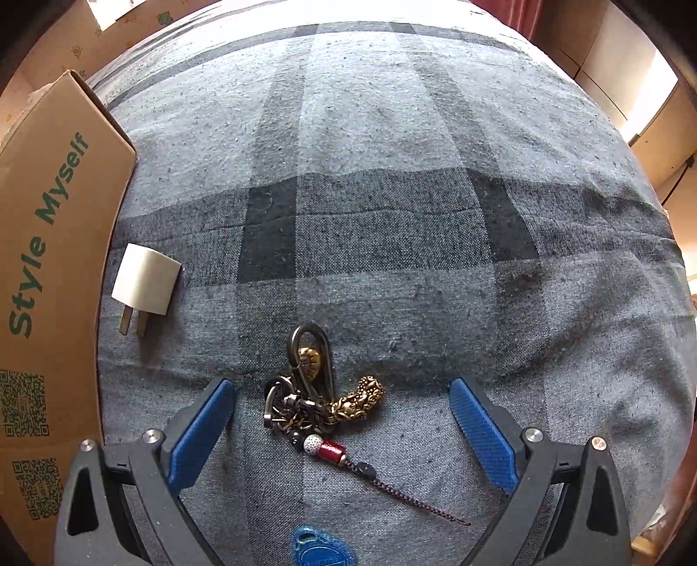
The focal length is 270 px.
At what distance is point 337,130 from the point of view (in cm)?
13.2

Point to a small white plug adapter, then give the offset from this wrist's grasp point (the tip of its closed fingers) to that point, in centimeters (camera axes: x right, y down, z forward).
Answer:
[146,285], offset (-9.2, -4.4, -2.9)

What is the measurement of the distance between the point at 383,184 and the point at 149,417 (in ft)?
0.538

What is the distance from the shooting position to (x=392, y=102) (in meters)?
0.137

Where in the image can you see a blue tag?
(323,551)

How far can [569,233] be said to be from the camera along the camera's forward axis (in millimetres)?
104

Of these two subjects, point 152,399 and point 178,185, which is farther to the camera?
point 178,185

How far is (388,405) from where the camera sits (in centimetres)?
9.9

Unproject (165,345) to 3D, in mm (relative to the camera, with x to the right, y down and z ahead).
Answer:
(-87, 21, 109)

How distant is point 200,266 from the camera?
0.387 feet

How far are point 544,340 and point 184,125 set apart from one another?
27.5 cm

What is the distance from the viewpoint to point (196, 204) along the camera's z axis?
0.419 feet

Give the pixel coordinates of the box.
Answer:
(48, 270)

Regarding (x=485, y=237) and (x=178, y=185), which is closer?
(x=485, y=237)

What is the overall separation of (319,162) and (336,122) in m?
0.036

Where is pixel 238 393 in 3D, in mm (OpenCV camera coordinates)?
(-44, 39, 103)

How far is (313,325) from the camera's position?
0.107 meters

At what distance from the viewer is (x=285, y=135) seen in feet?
0.441

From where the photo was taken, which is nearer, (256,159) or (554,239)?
(554,239)

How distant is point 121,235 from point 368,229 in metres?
0.160
